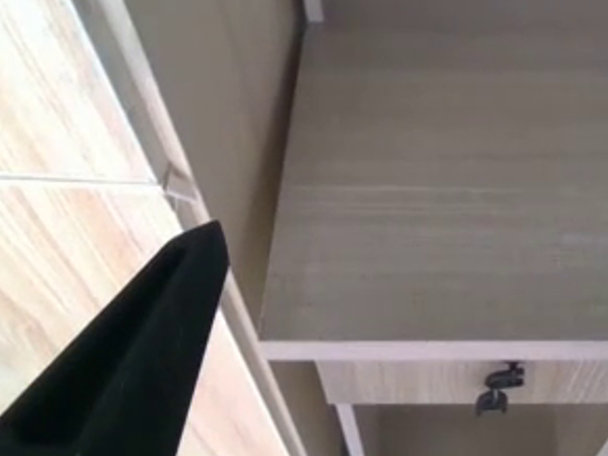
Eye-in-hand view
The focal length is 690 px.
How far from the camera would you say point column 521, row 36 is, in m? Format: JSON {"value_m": 0.605}
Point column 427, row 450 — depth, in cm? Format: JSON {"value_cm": 96.8}
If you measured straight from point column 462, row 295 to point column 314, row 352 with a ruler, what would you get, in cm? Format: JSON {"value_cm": 10.4}
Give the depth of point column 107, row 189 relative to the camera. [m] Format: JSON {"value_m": 0.410}
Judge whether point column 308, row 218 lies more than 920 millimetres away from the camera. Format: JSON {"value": false}
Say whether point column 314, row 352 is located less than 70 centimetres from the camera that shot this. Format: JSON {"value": true}
